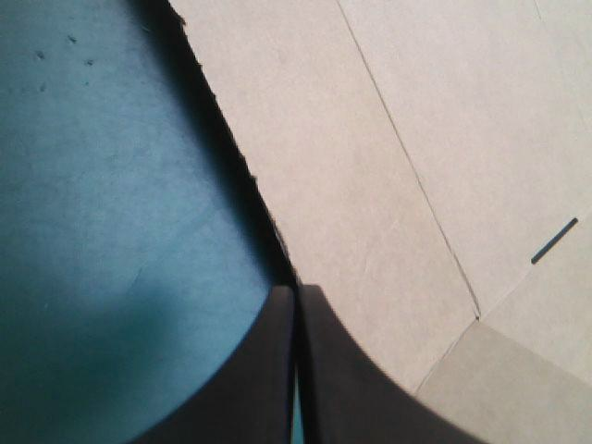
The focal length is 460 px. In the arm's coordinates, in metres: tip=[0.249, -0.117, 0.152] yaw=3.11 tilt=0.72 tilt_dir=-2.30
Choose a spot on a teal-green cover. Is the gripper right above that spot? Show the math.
Teal-green cover: pixel (102, 203)
Going straight down, the gripper lands at: (199, 307)
Offset right in the image ≈ -0.039 m
Offset up in the image ≈ 0.042 m
Image right, in the arm's axes = (cos(yaw), sin(yaw)) = (cos(3.11), sin(3.11)) = (-1.000, 0.032)
Image up, in the arm's axes = (-sin(yaw), cos(yaw)) = (-0.032, -1.000)
Move = offset right × image right + offset up × image up = -0.039 × (-1.000, 0.032) + 0.042 × (-0.032, -1.000) = (0.038, -0.043) m
Target = tip + move = (0.249, -0.117) + (0.038, -0.043) = (0.287, -0.160) m
Distance to move = √(0.038² + (-0.043)²) = 0.057 m
Lined up (within 0.02 m)? 0.057 ≥ 0.02, so no
